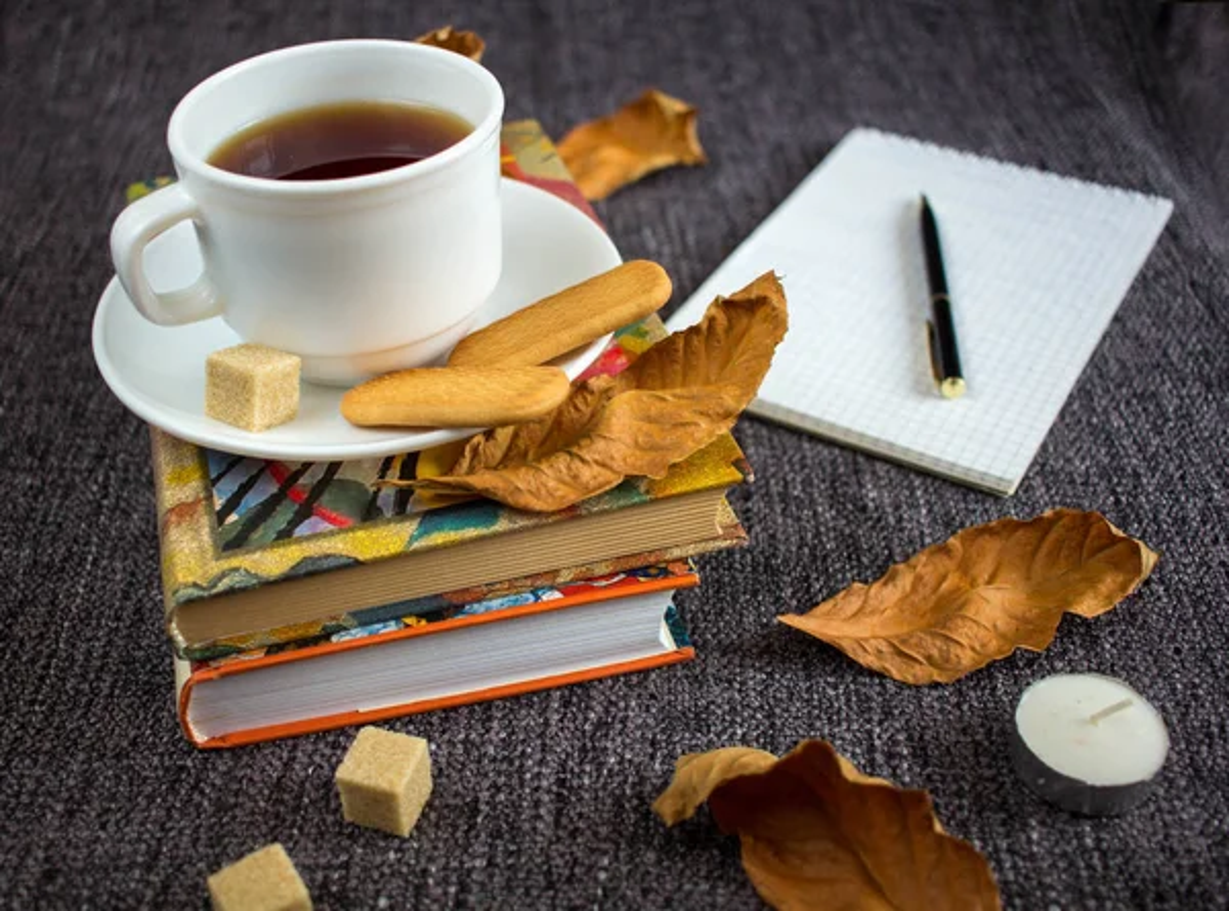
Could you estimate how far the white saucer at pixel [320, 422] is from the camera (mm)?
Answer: 541 mm
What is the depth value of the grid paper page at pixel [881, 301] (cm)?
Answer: 71.5 cm
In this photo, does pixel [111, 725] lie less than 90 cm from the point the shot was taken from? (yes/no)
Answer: yes
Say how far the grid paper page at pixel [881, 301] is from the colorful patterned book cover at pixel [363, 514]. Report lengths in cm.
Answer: 25.1 cm
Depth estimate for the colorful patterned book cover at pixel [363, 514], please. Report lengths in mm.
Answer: 532 mm
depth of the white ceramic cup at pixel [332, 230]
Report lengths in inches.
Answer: 20.4 in
